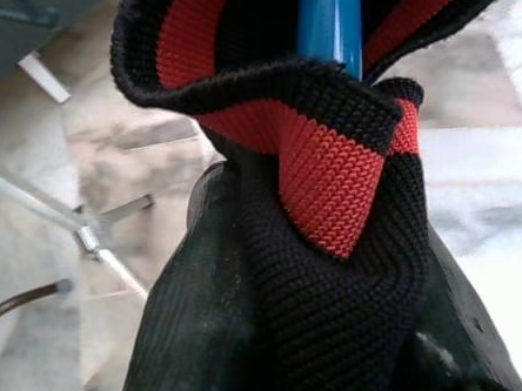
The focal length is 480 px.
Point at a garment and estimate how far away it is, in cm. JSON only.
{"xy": [342, 264], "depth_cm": 5.7}
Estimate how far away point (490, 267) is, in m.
0.759
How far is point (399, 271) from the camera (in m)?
0.055
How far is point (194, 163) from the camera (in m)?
1.019
